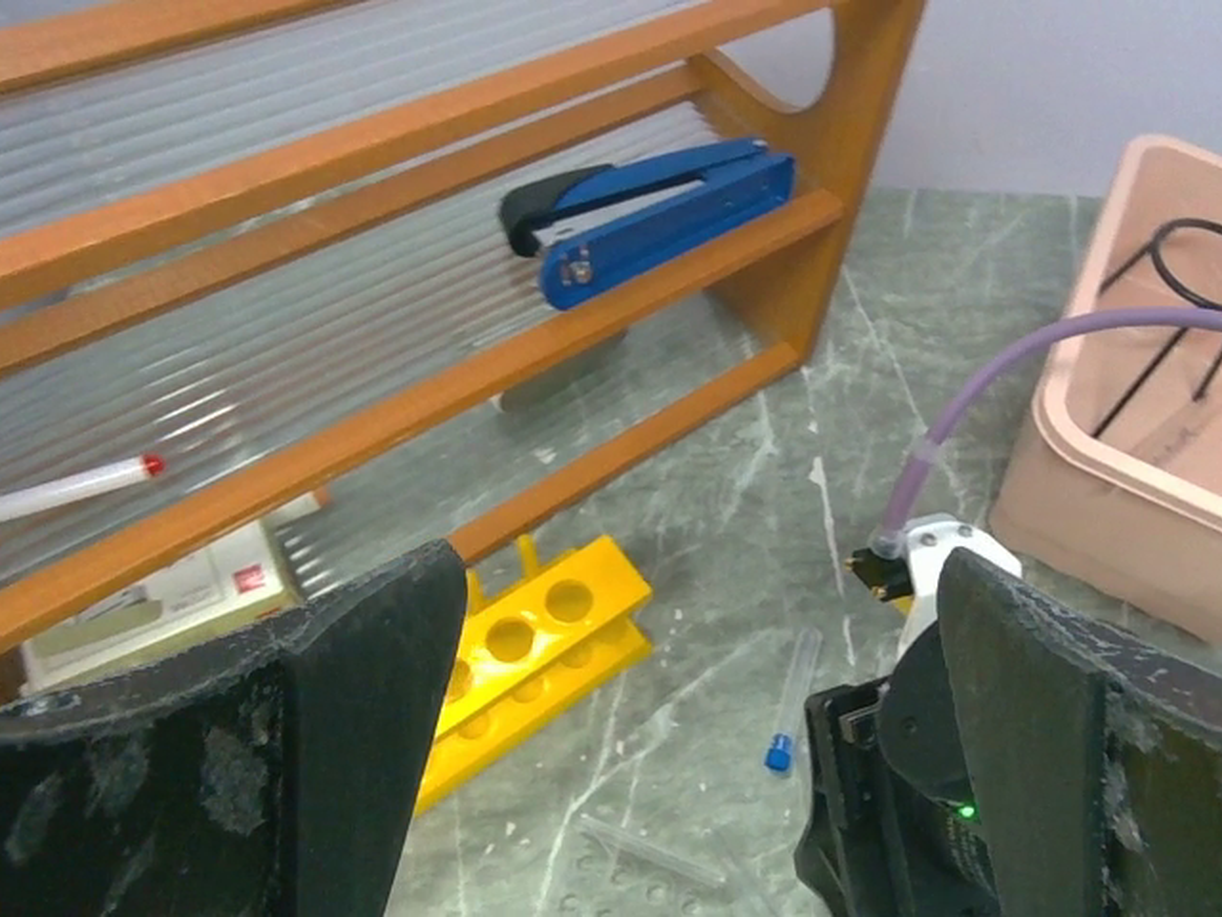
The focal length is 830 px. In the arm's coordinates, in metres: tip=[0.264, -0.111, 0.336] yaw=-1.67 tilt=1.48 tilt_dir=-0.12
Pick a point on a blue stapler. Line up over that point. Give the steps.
Blue stapler: pixel (608, 218)
Spot straight below the gripper: (631, 845)
Gap right in the picture: about -0.036 m
Gap up in the picture: about 0.254 m
Picture right, in the arm's axes = (cos(yaw), sin(yaw)) = (cos(-1.67), sin(-1.67)) = (-0.099, -0.995)
Picture up, in the arm's axes = (-sin(yaw), cos(yaw)) = (0.995, -0.099)
Move = gap right * picture right + gap up * picture up = -0.036 * (-0.099, -0.995) + 0.254 * (0.995, -0.099) = (0.256, 0.011) m
Target = tip + move = (0.264, -0.111) + (0.256, 0.011) = (0.520, -0.100) m
Length of the move = sqrt(0.256^2 + 0.011^2) = 0.256 m
Lined up before the move (within 0.02 m)? 0.256 >= 0.02, so no
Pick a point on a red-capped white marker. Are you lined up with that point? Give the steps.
Red-capped white marker: pixel (113, 476)
Spot straight below the gripper: (631, 845)
Gap right in the picture: about -0.215 m
Gap up in the picture: about 0.103 m
Picture right, in the arm's axes = (cos(yaw), sin(yaw)) = (cos(-1.67), sin(-1.67)) = (-0.099, -0.995)
Picture up, in the arm's axes = (-sin(yaw), cos(yaw)) = (0.995, -0.099)
Move = gap right * picture right + gap up * picture up = -0.215 * (-0.099, -0.995) + 0.103 * (0.995, -0.099) = (0.124, 0.204) m
Target = tip + move = (0.264, -0.111) + (0.124, 0.204) = (0.388, 0.093) m
Length of the move = sqrt(0.124^2 + 0.204^2) = 0.239 m
Lined up (within 0.02 m)? 0.239 >= 0.02, so no
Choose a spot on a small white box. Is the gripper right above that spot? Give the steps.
Small white box: pixel (203, 597)
Spot straight below the gripper: (631, 845)
Gap right in the picture: about -0.221 m
Gap up in the picture: about 0.100 m
Picture right, in the arm's axes = (cos(yaw), sin(yaw)) = (cos(-1.67), sin(-1.67)) = (-0.099, -0.995)
Picture up, in the arm's axes = (-sin(yaw), cos(yaw)) = (0.995, -0.099)
Move = gap right * picture right + gap up * picture up = -0.221 * (-0.099, -0.995) + 0.100 * (0.995, -0.099) = (0.121, 0.210) m
Target = tip + move = (0.264, -0.111) + (0.121, 0.210) = (0.385, 0.099) m
Length of the move = sqrt(0.121^2 + 0.210^2) = 0.242 m
Lined up (within 0.02 m)? 0.242 >= 0.02, so no
